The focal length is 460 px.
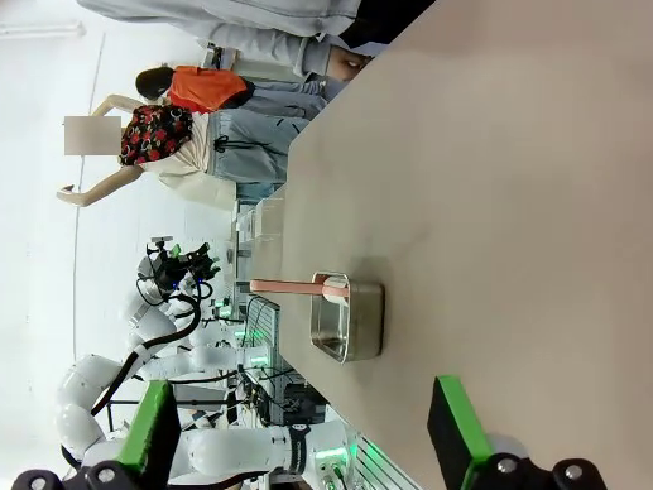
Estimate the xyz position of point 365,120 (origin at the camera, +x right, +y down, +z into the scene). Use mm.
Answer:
(65, -206, 739)

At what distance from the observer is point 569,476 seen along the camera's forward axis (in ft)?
0.280

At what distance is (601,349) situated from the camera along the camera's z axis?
0.279 m

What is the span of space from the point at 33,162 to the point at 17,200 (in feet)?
1.295

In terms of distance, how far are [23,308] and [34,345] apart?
1.161 feet

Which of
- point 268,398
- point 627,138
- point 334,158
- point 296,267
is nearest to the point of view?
point 627,138

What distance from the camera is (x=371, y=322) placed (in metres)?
0.617

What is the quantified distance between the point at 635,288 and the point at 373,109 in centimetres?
53.3

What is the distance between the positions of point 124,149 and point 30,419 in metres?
3.208

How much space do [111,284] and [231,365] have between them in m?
2.331

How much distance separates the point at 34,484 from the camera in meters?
0.080

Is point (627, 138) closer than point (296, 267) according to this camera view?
Yes

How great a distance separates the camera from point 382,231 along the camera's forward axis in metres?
0.661

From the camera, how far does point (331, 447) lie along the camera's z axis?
1.049 m

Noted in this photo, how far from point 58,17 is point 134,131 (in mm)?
3606

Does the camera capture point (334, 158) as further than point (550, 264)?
Yes

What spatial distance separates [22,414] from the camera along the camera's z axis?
3396 millimetres

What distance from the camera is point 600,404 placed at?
10.69 inches

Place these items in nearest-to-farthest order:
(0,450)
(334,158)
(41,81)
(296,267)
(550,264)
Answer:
(550,264) → (334,158) → (296,267) → (0,450) → (41,81)

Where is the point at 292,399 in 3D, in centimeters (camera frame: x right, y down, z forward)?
(-16.7, 76.9, 219.0)

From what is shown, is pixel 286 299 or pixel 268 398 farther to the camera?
pixel 268 398

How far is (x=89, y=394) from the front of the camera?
98.4 centimetres

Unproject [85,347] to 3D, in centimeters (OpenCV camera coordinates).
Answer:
(-221.0, 92.4, 372.7)
